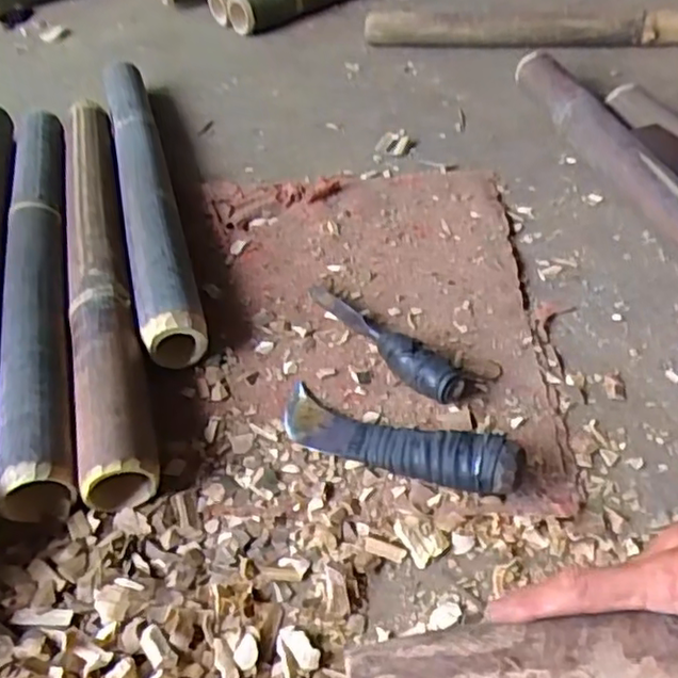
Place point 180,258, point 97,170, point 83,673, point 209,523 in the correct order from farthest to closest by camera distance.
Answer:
point 97,170 > point 180,258 > point 209,523 > point 83,673

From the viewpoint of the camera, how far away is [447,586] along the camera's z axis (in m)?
0.488

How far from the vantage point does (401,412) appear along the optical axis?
0.591 metres

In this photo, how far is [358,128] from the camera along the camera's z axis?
3.208 ft

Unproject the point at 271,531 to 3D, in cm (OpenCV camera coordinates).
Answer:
(-5.1, 14.4, 52.2)

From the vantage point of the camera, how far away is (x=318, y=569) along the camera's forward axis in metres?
0.500

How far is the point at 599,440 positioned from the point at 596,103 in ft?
1.530

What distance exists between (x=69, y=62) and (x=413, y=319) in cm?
90.5

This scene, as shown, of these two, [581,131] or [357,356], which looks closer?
[357,356]

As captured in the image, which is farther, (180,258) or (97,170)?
(97,170)

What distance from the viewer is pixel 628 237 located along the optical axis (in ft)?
2.418

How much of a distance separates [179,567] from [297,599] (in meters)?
0.089

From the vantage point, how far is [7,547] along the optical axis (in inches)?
20.21

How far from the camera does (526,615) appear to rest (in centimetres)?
31.2

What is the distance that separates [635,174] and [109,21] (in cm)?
103.5

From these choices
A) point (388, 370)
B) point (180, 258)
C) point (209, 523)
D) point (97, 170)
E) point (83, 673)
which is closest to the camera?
point (83, 673)

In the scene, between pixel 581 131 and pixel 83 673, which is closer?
pixel 83 673

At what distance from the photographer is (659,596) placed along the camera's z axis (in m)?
0.292

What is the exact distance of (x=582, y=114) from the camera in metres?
0.825

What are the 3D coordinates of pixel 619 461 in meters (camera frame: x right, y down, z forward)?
(0.222, 0.096, 0.549)

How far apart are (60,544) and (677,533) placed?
0.414m

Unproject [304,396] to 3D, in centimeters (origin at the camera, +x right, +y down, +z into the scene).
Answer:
(-3.0, 5.0, 60.6)

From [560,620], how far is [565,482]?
0.240m
